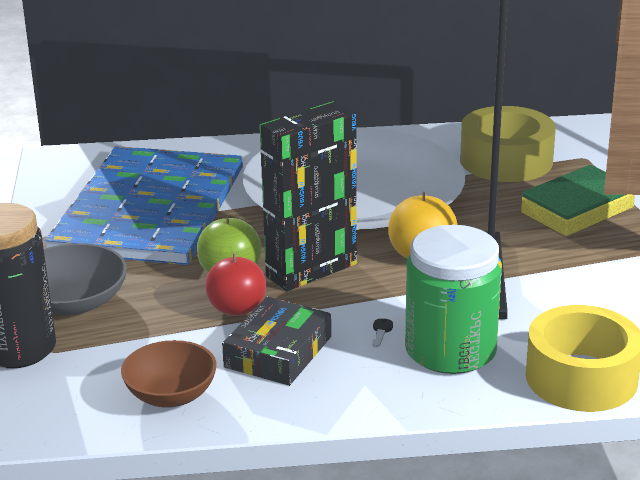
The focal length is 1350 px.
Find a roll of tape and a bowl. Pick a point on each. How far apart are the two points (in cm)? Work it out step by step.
Roll of tape: at (513, 153), depth ≈ 158.2 cm
Bowl: at (169, 372), depth ≈ 126.7 cm
Difference across the image ≈ 43.1 cm
Depth difference = 158.2 − 126.7 = 31.5 cm
Total distance = √(difference across the image² + depth difference²) = √(43.1² + 31.5²) = 53.4 cm
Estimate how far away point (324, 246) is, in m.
1.402
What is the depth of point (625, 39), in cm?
126.4
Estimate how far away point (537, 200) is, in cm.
150.4
